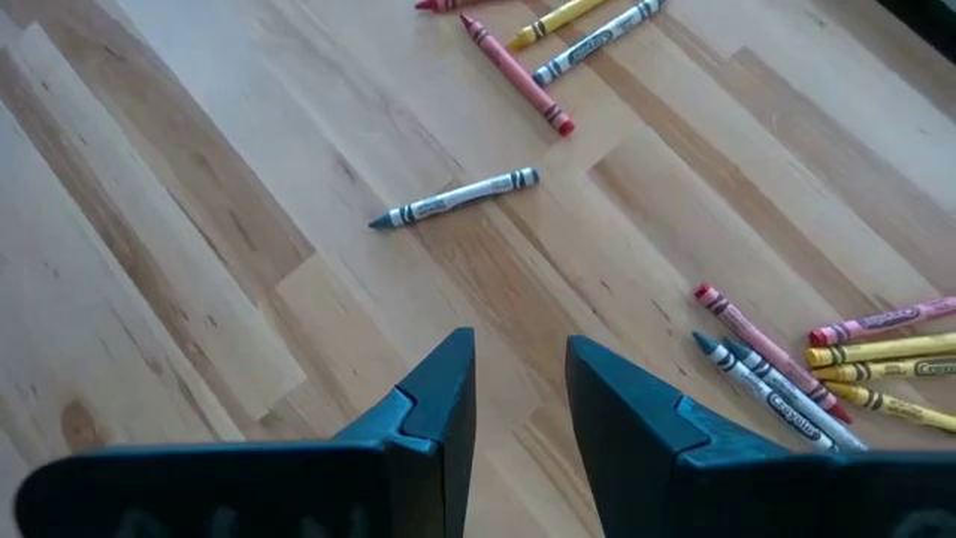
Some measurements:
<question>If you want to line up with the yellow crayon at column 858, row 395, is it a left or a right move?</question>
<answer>right</answer>
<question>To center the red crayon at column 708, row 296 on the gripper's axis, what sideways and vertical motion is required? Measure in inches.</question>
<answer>right 3.9; down 1.6</answer>
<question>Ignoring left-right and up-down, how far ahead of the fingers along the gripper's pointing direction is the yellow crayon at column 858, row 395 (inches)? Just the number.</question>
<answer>3.7</answer>
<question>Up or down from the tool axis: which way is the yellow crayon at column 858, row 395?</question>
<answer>down</answer>
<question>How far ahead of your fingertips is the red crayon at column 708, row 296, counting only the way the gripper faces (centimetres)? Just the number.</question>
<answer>12.2</answer>
